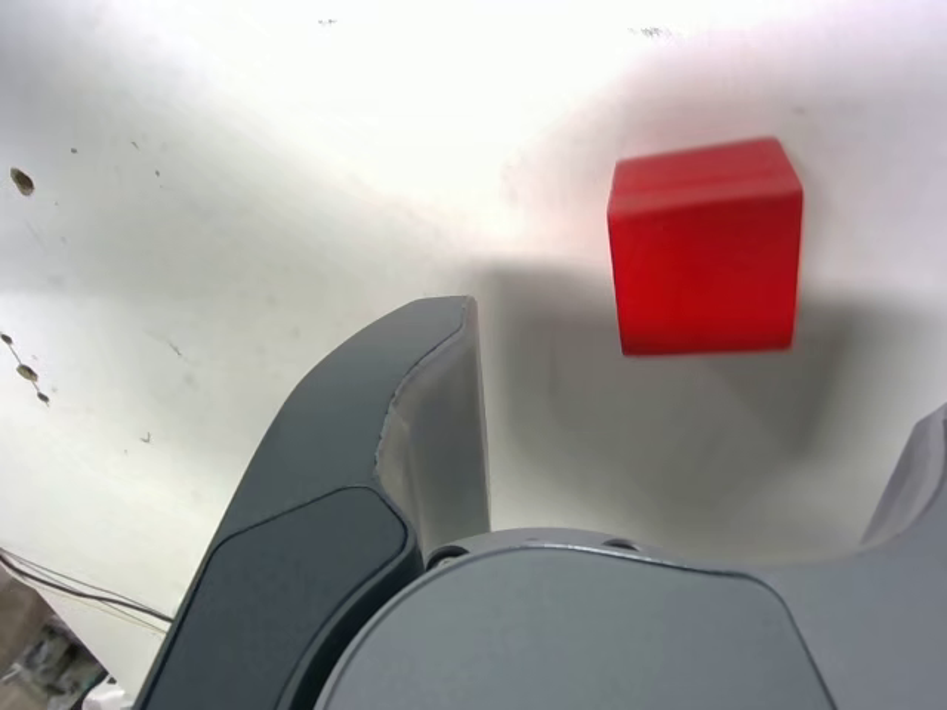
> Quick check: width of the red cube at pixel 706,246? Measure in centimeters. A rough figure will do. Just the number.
4
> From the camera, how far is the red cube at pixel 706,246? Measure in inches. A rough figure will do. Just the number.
5
